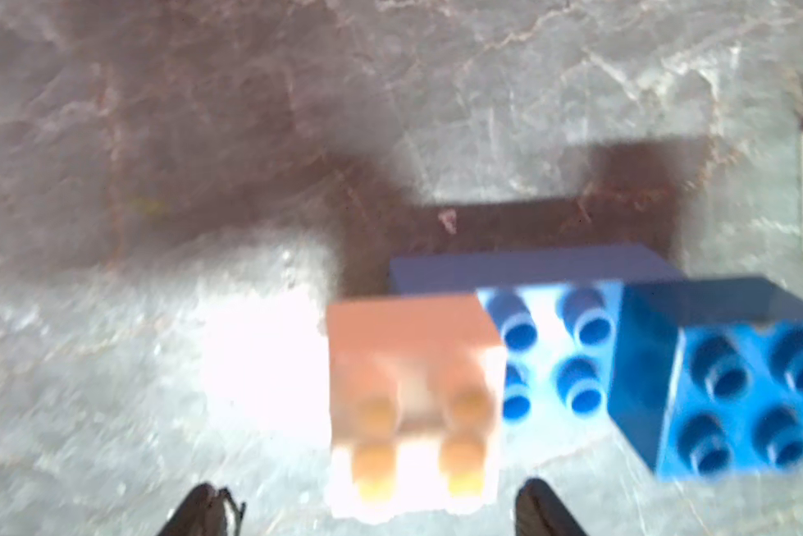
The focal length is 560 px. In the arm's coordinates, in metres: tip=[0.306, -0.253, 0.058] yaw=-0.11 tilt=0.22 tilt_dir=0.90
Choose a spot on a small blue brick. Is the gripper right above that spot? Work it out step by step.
Small blue brick: pixel (722, 369)
Spot straight below the gripper: (366, 487)
Error right in the picture ≈ 0.065 m
Error up in the picture ≈ 0.018 m
Picture right, in the arm's axes = (cos(yaw), sin(yaw)) = (cos(-0.11), sin(-0.11)) = (0.994, -0.110)
Picture up, in the arm's axes = (-sin(yaw), cos(yaw)) = (0.110, 0.994)
Move = error right × picture right + error up × picture up = 0.065 × (0.994, -0.110) + 0.018 × (0.110, 0.994) = (0.067, 0.011) m
Goal = tip + move = (0.306, -0.253) + (0.067, 0.011) = (0.373, -0.242) m
Length of the move = √(0.067² + 0.011²) = 0.068 m
Lined up (within 0.02 m)? 0.068 ≥ 0.02, so no
